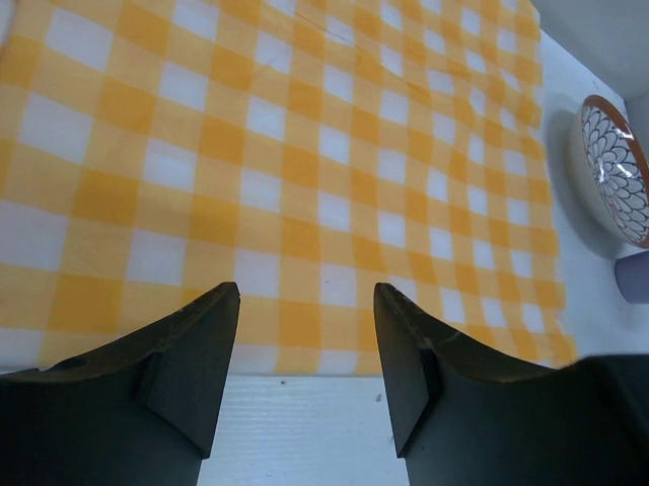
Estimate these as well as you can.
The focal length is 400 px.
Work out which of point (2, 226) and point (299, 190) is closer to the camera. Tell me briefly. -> For point (2, 226) versus point (299, 190), closer to the camera is point (2, 226).
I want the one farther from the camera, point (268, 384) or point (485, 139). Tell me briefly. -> When point (268, 384) and point (485, 139) are compared by camera distance, the farther is point (485, 139).
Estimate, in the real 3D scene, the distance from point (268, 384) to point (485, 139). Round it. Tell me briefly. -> Between point (268, 384) and point (485, 139), the distance is 12 in.
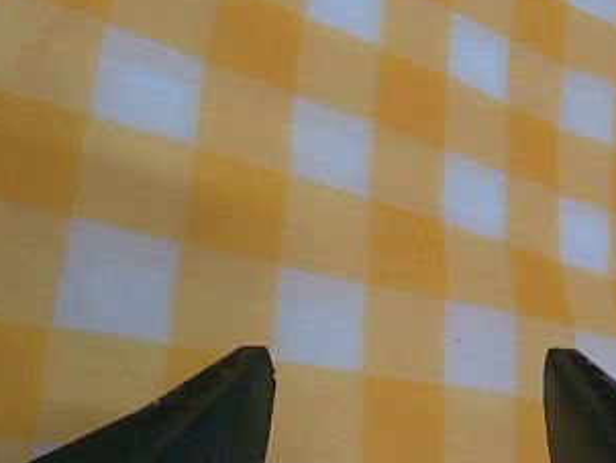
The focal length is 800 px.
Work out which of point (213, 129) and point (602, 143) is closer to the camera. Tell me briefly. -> For point (213, 129) versus point (602, 143), closer to the camera is point (213, 129).
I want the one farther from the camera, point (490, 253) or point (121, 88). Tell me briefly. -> When point (490, 253) and point (121, 88) are compared by camera distance, the farther is point (490, 253).
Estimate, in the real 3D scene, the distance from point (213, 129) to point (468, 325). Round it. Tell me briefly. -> Between point (213, 129) and point (468, 325), the distance is 4 in.
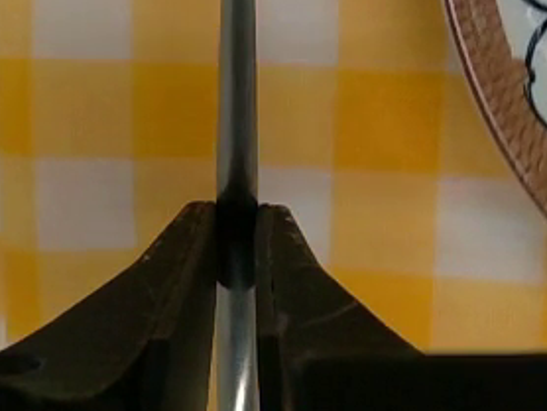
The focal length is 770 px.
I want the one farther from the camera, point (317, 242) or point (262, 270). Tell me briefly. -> When point (317, 242) and point (262, 270) are compared by camera distance, the farther is point (317, 242).
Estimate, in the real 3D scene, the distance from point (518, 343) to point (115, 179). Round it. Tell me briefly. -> Between point (518, 343) and point (115, 179), the distance is 4 in.
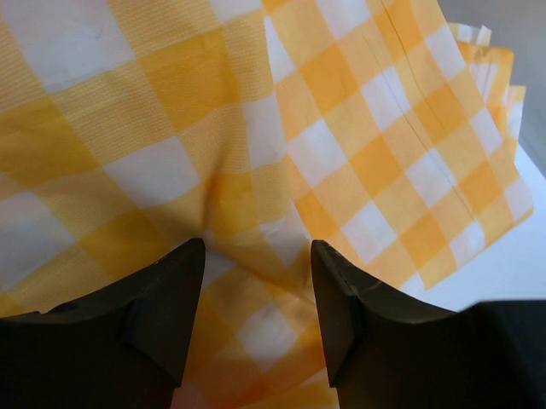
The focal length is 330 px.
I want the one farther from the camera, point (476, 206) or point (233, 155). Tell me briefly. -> When point (476, 206) and point (233, 155) are compared by camera distance, the farther is point (476, 206).
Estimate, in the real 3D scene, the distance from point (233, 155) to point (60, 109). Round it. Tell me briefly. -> Between point (233, 155) and point (60, 109), the distance is 2 in.
